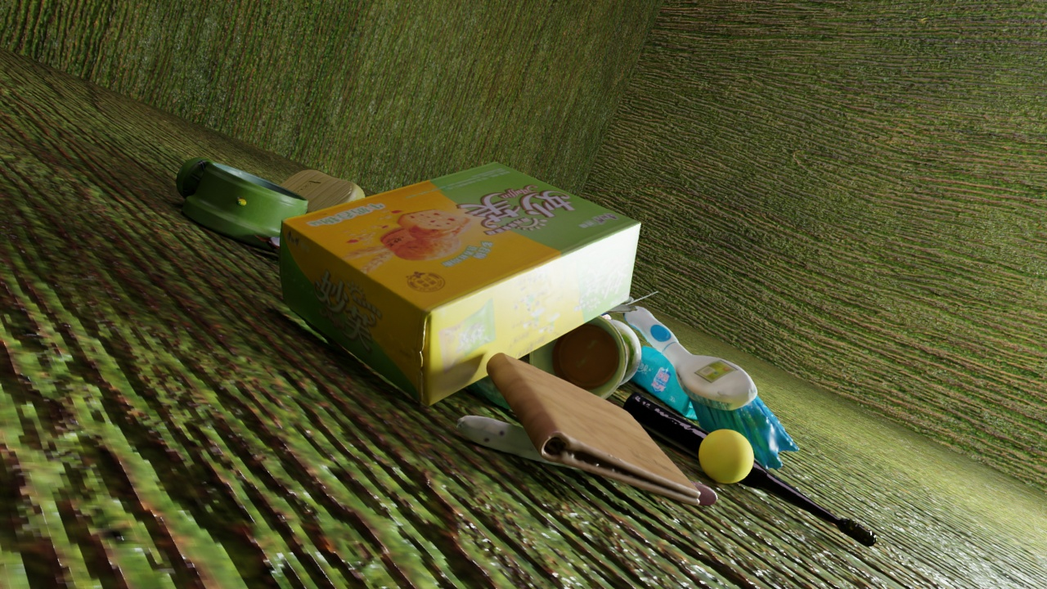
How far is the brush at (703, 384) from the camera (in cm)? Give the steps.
Edge pixels: (625, 313), (798, 449)
Real span across the view ~ 21.9 cm
Apparent span = sqrt((798 - 625)**2 + (449 - 313)**2) = 220 px
Focal length ~ 750 px
Depth = focal length * real span / apparent span = 750 * 21.9 / 220 = 74.7 cm
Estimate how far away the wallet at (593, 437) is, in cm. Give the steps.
Edge pixels: (488, 360), (697, 503)
Real span across the view ~ 15.0 cm
Apparent span = sqrt((697 - 488)**2 + (503 - 360)**2) = 253 px
Depth = focal length * real span / apparent span = 750 * 15.0 / 253 = 44.5 cm
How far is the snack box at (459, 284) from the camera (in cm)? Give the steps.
Edge pixels: (304, 320), (639, 224)
Real span across the view ~ 24.9 cm
Apparent span = sqrt((639 - 304)**2 + (320 - 224)**2) = 348 px
Depth = focal length * real span / apparent span = 750 * 24.9 / 348 = 53.7 cm
